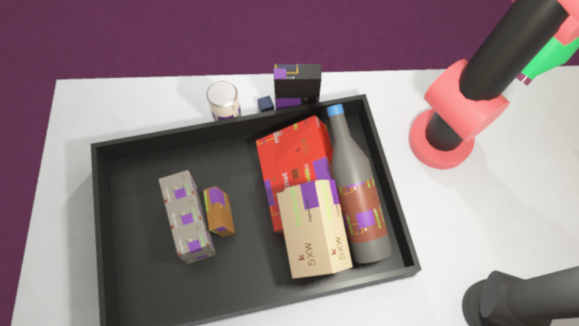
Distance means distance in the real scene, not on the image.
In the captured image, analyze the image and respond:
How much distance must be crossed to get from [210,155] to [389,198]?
15.99 inches

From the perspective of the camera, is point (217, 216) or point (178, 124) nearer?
point (217, 216)

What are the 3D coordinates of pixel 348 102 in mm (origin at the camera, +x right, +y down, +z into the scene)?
(132, -134, 1037)

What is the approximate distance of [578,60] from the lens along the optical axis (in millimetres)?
2060

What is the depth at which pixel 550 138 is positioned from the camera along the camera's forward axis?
3.526 feet

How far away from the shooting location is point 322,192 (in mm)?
837

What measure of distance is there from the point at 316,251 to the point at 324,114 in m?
0.362

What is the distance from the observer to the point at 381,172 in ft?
3.255

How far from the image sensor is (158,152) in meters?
1.061

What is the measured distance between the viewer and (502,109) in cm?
88.0

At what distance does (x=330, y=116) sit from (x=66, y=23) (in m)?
1.749

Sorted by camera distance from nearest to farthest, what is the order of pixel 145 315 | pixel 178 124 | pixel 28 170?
pixel 145 315
pixel 178 124
pixel 28 170

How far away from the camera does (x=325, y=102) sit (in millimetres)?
1029

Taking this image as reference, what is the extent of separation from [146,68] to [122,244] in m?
1.246

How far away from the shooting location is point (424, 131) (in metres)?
1.044

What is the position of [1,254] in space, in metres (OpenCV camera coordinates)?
(-1.049, 0.332, 1.726)

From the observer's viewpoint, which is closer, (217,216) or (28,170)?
(217,216)
